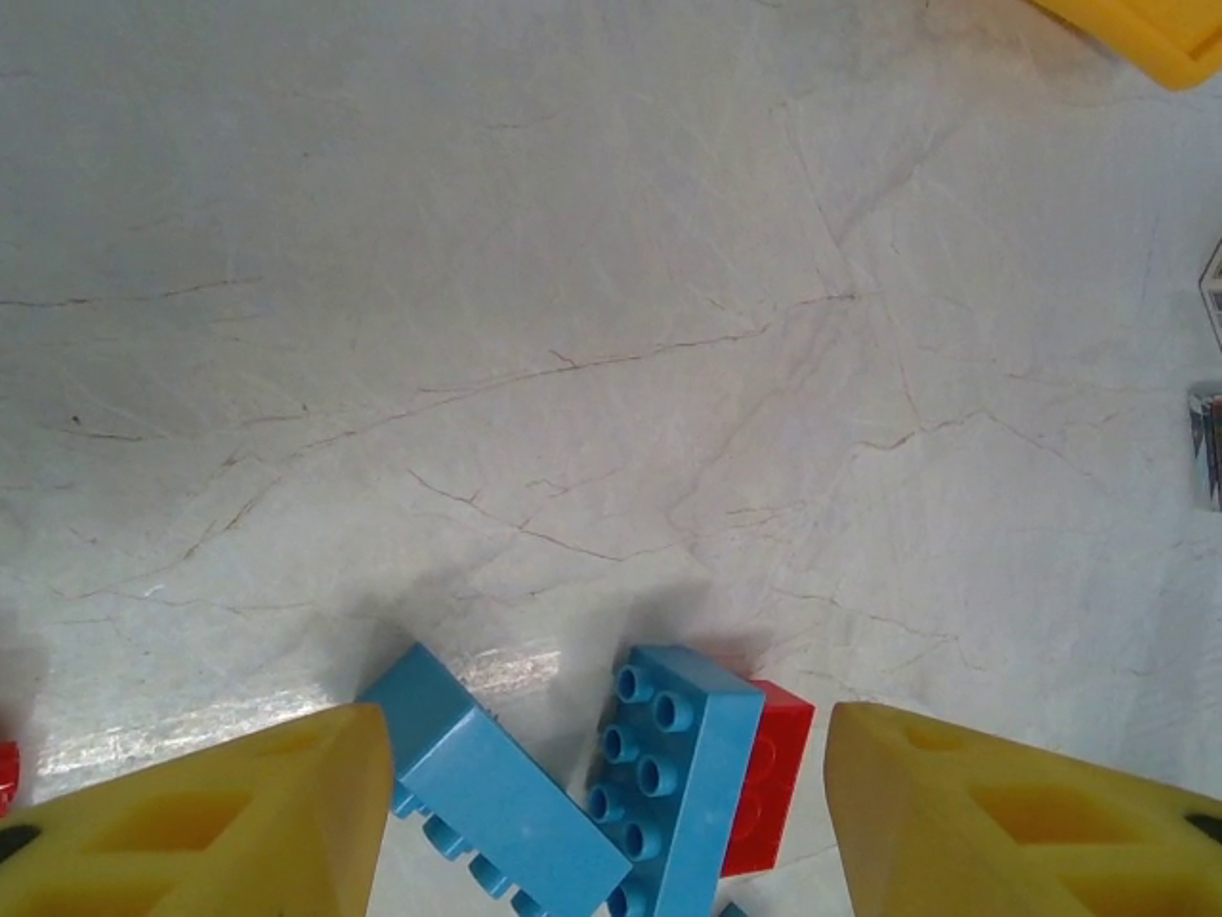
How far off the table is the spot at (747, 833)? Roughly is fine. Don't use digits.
Two centimetres
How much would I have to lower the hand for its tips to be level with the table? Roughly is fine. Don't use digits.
Eight centimetres
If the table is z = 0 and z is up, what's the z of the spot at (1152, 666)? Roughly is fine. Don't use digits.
Zero centimetres
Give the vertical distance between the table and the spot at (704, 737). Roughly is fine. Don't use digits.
Three centimetres
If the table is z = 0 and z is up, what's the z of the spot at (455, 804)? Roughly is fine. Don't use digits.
Three centimetres
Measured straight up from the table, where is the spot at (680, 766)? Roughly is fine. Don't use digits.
Three centimetres
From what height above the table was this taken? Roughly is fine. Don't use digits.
Fifteen centimetres
